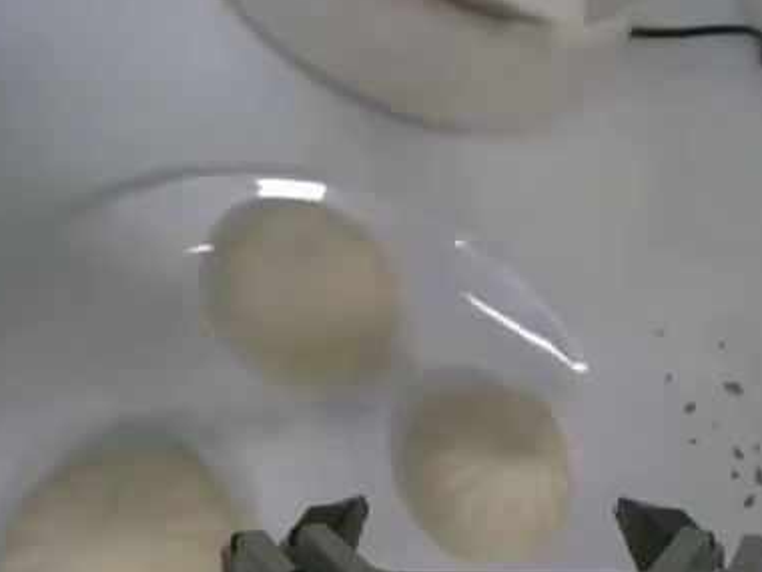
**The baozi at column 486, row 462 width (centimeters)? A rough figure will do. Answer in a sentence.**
In reality, the baozi at column 486, row 462 is 8 centimeters wide.

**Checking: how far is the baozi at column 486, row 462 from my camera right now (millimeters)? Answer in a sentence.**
The baozi at column 486, row 462 lies at roughly 300 millimeters from the camera.

